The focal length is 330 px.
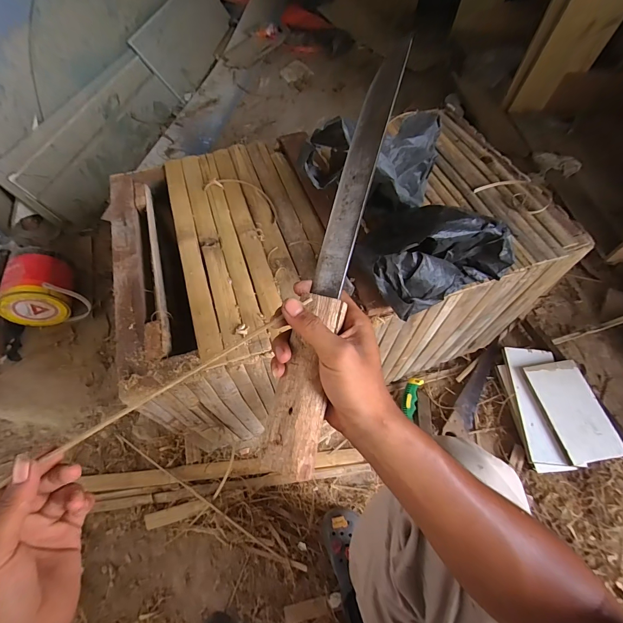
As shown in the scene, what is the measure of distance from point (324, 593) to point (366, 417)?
0.63 metres

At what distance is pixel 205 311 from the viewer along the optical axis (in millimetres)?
489

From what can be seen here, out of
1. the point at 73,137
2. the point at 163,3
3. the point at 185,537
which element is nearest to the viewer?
the point at 185,537

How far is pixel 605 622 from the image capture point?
0.25 meters

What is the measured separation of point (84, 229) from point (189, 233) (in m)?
0.80

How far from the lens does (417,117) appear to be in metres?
0.46

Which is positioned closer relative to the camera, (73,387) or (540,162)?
(73,387)

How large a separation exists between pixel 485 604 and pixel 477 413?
625mm

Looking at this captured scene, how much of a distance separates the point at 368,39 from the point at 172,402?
2487 millimetres

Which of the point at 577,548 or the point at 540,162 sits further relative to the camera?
the point at 540,162

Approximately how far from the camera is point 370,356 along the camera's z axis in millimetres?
272

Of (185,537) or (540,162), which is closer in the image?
(185,537)

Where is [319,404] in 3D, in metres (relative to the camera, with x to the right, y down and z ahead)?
(0.007, 0.077, 0.273)

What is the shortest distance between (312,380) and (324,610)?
64.9 centimetres

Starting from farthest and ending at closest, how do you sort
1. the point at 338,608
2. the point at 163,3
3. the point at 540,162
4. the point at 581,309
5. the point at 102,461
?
the point at 163,3, the point at 540,162, the point at 581,309, the point at 102,461, the point at 338,608

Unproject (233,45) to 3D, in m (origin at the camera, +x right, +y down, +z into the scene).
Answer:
(-0.438, -1.488, 1.853)

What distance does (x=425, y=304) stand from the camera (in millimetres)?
458

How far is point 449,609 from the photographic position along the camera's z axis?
33.6cm

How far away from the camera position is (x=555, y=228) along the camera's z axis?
1.858 ft

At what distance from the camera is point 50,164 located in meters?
1.06

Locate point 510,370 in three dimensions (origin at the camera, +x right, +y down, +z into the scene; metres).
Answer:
(0.525, 0.157, 0.875)

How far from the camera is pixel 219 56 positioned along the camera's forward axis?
1.81 m

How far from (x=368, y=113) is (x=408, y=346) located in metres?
0.46
